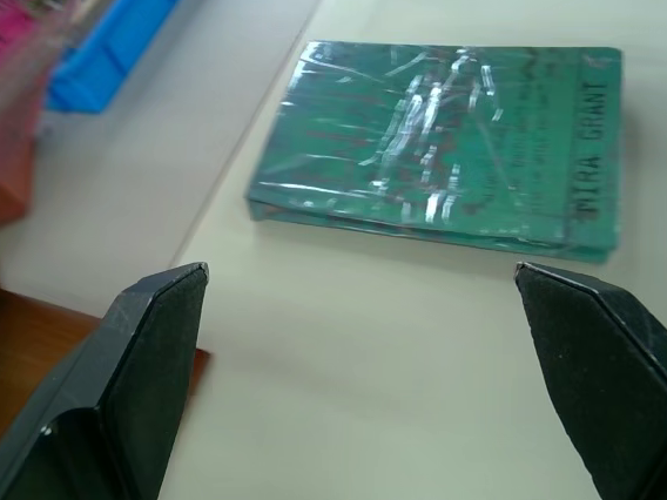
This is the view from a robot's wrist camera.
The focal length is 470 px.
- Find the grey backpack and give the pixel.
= Not in this picture
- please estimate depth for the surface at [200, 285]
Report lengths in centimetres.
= 9.9
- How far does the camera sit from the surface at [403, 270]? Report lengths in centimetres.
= 30.5
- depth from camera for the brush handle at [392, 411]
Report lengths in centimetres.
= Not visible
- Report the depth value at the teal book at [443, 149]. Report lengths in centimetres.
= 31.8
